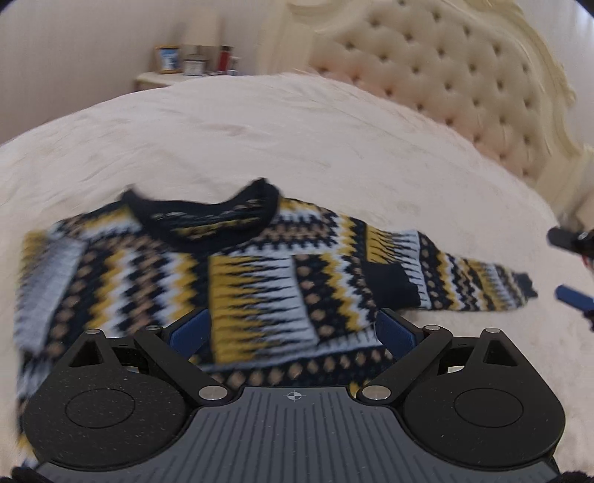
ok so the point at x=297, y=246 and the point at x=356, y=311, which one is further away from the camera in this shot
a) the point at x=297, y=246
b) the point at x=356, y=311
a)
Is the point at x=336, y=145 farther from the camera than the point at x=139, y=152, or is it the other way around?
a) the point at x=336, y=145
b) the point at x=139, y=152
a)
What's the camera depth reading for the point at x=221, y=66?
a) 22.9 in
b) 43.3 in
b)
